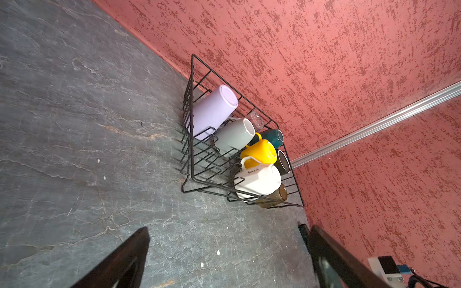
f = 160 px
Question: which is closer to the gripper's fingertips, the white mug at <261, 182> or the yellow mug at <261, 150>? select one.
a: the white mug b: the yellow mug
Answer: a: the white mug

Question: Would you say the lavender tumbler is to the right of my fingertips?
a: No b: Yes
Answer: a: No

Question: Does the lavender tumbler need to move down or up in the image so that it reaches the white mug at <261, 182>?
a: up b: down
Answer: b: down

